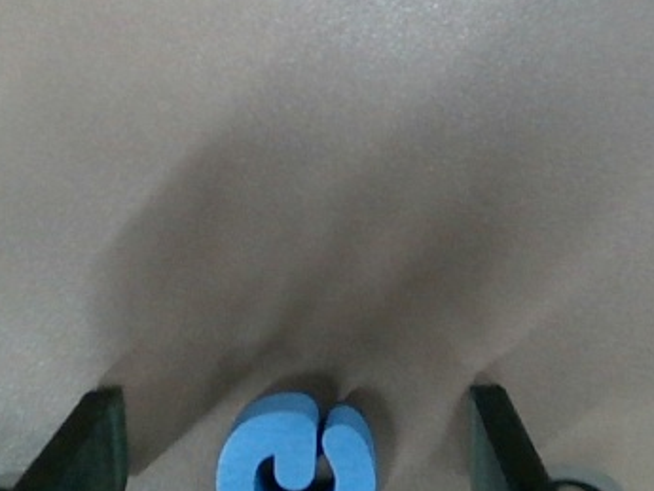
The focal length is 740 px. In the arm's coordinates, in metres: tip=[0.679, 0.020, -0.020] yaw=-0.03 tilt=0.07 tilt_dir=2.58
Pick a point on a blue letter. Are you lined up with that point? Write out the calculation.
Blue letter: at (298, 476)
Going straight down, the gripper lands at: (294, 412)
Offset right in the picture ≈ 0.002 m
Offset up in the picture ≈ -0.004 m
Picture right, in the arm's axes = (cos(yaw), sin(yaw)) = (cos(-0.03), sin(-0.03)) = (1.000, -0.030)
Picture up, in the arm's axes = (-sin(yaw), cos(yaw)) = (0.030, 1.000)
Move = offset right × picture right + offset up × picture up = 0.002 × (1.000, -0.030) + (-0.004) × (0.030, 1.000) = (0.002, -0.004) m
New position = tip + move = (0.679, 0.020) + (0.002, -0.004) = (0.681, 0.016) m
Distance to move = √(0.002² + (-0.004)²) = 0.004 m
Lined up (within 0.02 m)? 0.004 < 0.02, so yes
